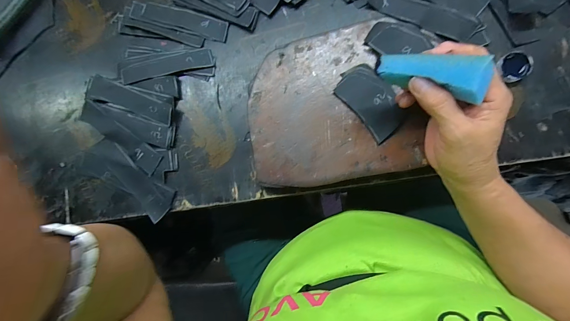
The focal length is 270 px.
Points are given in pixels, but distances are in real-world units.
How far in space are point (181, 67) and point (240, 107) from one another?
0.095 m

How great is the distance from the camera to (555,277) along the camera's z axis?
0.246 m

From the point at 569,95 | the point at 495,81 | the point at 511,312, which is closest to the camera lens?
the point at 511,312

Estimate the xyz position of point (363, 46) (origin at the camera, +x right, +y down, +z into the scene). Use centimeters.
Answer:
(9.1, -13.1, 31.5)

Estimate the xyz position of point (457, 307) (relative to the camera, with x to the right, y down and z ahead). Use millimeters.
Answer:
(122, 105, 193)

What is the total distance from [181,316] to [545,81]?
0.672 meters

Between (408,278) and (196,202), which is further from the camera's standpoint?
(196,202)

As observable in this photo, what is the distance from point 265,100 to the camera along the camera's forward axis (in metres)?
0.326

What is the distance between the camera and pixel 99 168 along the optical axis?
1.190 feet

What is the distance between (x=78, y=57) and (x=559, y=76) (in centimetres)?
59.8

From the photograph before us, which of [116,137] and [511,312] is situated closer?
[511,312]

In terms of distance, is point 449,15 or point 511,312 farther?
point 449,15

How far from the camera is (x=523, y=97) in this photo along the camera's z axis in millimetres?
302

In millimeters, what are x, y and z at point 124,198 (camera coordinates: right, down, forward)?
(-212, 50, 362)

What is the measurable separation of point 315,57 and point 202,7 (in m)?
0.166

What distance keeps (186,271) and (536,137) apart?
1.162 metres

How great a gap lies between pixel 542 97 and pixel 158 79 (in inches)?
18.00

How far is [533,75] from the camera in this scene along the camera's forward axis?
0.301m

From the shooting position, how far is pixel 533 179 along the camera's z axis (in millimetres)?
673

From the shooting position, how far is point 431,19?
32.0cm

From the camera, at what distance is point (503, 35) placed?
30.8 centimetres

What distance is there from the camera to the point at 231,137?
0.349 meters

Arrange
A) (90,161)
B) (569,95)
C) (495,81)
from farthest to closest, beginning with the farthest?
(90,161) → (569,95) → (495,81)
